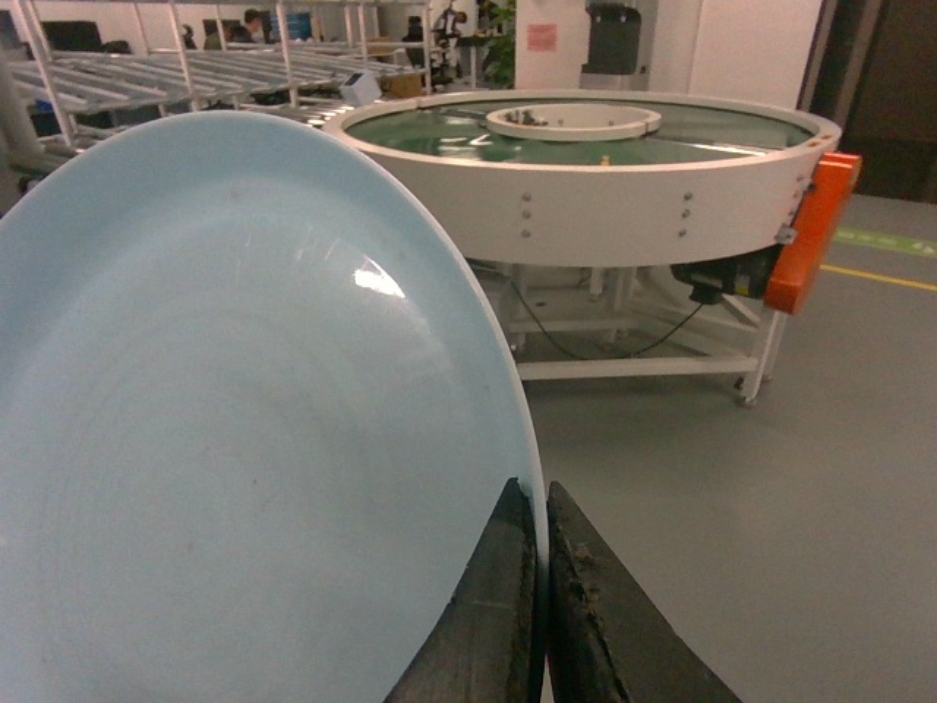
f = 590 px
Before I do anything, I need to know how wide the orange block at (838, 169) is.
0.10 metres.
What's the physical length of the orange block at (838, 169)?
0.43 metres.
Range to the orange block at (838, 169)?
1.52 metres.
